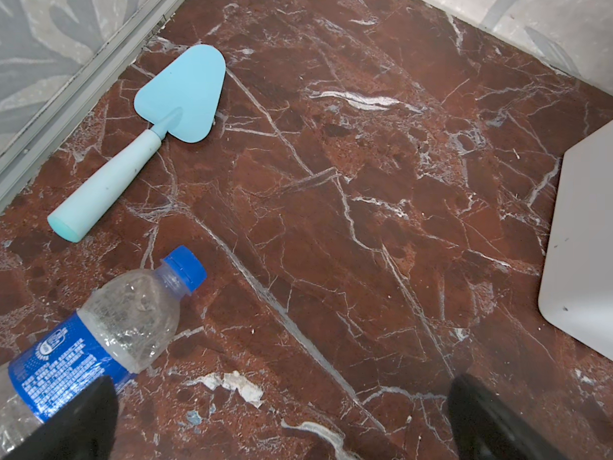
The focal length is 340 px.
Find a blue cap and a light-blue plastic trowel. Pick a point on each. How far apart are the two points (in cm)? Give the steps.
Blue cap: at (183, 263), depth ≈ 23.2 cm
Light-blue plastic trowel: at (177, 100), depth ≈ 30.6 cm
Difference across the image ≈ 12.9 cm
Depth difference = 30.6 - 23.2 = 7.4 cm
Distance = sqrt(difference across the image^2 + depth difference^2) = sqrt(12.9^2 + 7.4^2) = 14.9 cm
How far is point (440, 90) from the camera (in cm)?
38.1
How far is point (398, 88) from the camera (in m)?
0.373
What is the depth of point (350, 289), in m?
0.281
